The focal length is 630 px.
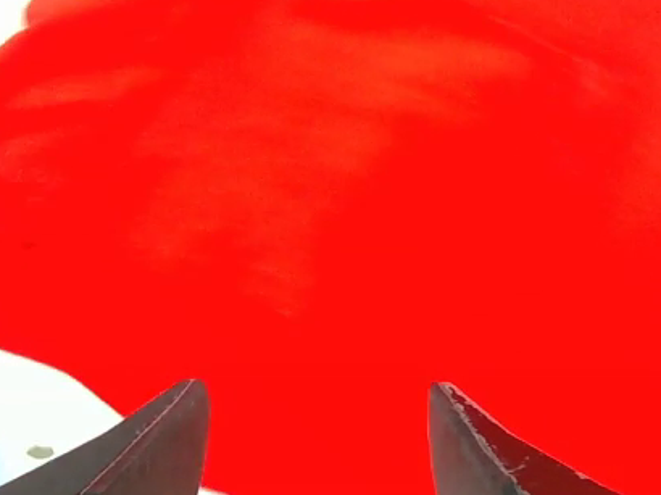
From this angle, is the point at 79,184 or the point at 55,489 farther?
the point at 79,184

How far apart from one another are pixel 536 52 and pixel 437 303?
12.5 centimetres

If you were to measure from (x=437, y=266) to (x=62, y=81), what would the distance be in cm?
19.4

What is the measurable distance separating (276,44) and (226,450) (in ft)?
0.631

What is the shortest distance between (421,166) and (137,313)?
15.0cm

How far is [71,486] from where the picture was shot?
84 millimetres

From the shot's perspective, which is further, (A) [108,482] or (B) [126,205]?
(B) [126,205]

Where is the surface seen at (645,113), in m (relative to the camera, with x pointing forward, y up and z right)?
(0.294, 0.063, 0.148)

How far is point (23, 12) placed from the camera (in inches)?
11.95

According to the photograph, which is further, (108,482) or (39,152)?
(39,152)

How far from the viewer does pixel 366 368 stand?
29.5 centimetres

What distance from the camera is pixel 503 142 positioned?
0.294 metres

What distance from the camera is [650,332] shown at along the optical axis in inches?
11.53

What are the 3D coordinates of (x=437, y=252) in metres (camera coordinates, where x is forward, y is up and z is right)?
(0.295, -0.003, 0.051)

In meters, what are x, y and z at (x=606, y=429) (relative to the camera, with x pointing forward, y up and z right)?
(0.293, -0.088, 0.134)

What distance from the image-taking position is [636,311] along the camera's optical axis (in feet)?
0.962

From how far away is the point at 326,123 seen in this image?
0.297 m

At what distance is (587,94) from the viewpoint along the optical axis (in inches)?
11.53

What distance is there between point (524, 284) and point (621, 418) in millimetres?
81

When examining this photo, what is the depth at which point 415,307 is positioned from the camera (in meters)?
0.295

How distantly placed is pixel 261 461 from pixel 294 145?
0.494 ft
